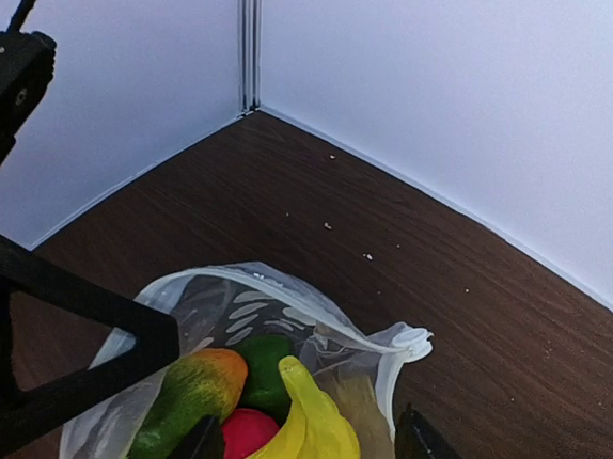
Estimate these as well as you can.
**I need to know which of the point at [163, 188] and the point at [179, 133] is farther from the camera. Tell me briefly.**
The point at [179, 133], I'd say.

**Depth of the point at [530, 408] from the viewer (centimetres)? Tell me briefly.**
Estimated at 32.8 centimetres.

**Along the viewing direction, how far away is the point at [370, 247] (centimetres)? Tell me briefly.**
Close to 47.6 centimetres.

